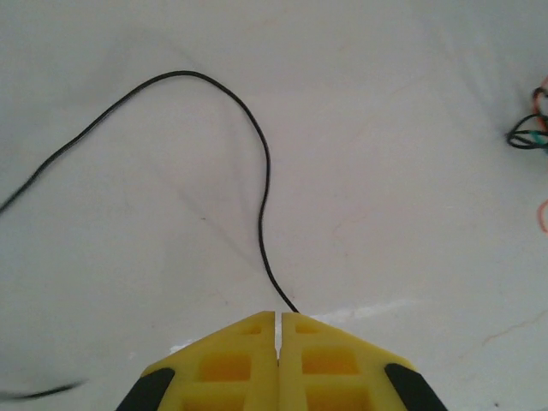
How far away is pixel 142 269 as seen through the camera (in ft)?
0.65

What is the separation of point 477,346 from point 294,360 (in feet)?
0.78

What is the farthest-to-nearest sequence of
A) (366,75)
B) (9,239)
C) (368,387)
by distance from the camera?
(366,75), (9,239), (368,387)

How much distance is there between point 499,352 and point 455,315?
0.05 m

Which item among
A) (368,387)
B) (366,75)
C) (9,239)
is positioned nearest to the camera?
(368,387)

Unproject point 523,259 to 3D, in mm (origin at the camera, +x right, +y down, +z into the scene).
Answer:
(186, 41, 248)

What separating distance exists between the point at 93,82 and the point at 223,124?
3.00 inches

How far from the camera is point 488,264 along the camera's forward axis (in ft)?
0.80

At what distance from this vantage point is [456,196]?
0.774 ft

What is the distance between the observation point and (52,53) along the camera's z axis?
7.27 inches

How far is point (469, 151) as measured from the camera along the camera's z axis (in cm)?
23.7

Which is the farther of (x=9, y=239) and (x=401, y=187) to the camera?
(x=401, y=187)

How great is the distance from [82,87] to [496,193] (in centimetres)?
28.1

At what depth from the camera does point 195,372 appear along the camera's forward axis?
0.207 ft

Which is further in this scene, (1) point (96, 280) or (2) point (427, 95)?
(2) point (427, 95)

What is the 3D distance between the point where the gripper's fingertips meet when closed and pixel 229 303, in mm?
120

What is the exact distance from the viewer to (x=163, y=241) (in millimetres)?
199

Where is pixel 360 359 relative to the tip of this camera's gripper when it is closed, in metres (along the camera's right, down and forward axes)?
(0.015, -0.004, -0.027)

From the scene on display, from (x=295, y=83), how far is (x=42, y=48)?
0.14 meters

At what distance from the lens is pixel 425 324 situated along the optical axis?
23.4 centimetres

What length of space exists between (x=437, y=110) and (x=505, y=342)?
17.9cm

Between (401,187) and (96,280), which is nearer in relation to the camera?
(96,280)

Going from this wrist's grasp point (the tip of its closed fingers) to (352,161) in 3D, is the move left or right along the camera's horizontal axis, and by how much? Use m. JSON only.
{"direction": "right", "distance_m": 0.049}

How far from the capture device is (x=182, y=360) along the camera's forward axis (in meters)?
0.07

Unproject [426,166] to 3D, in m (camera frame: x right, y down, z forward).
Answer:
(0.105, -0.027, 0.231)

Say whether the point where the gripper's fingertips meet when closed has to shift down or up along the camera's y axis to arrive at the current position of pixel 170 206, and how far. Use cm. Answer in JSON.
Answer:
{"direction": "up", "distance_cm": 3.4}

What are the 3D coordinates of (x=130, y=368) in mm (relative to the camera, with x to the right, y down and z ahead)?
(-85, 97, 197)
